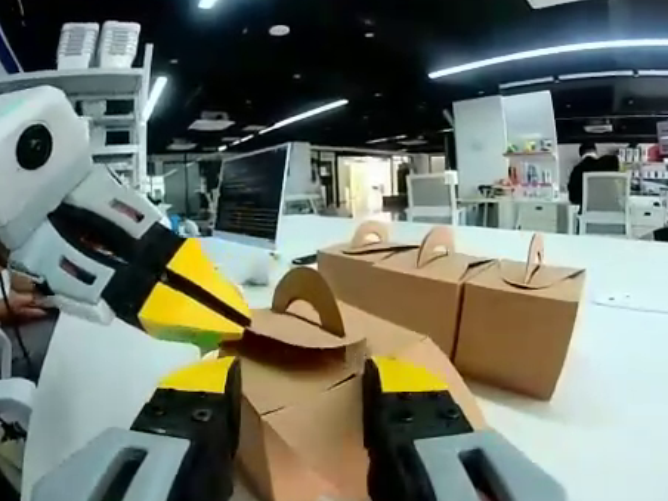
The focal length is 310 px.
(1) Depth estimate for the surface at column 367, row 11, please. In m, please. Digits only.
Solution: 2.316
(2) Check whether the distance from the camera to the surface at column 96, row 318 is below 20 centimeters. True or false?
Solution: True.
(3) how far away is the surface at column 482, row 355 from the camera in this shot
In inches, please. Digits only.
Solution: 8.7
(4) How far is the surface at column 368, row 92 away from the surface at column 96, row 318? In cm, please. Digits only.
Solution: 499.6
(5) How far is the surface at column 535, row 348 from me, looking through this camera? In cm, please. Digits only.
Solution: 18.6
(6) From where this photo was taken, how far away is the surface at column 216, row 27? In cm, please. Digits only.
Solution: 241.0
